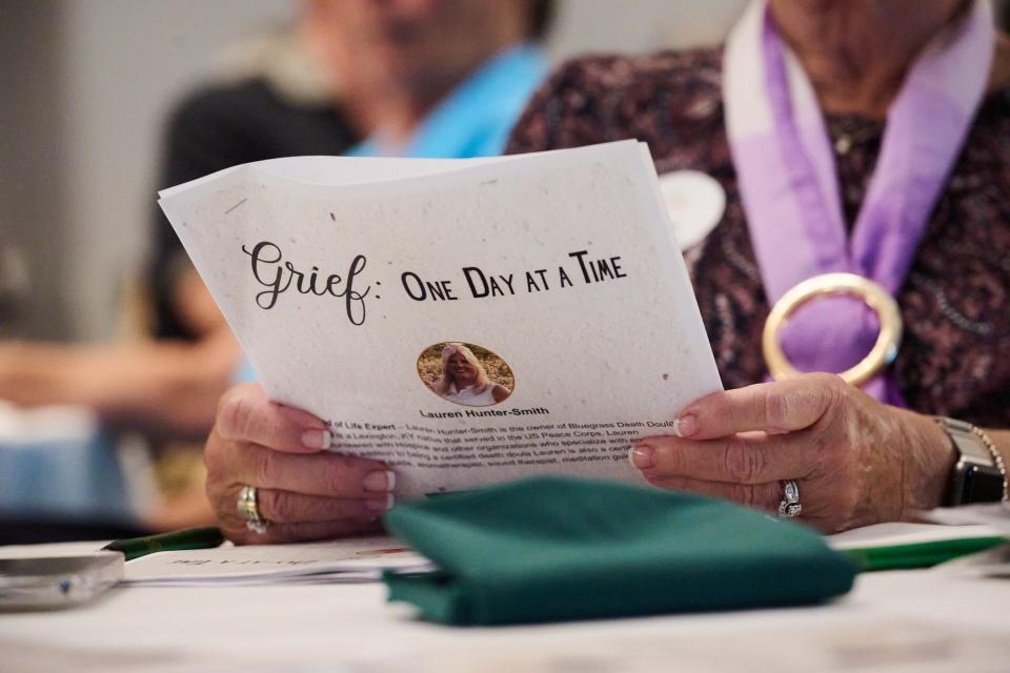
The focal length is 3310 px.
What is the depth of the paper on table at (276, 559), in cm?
137.5
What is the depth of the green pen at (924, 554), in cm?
133.0
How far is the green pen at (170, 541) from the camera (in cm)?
147.1
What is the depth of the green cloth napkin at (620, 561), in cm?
123.0
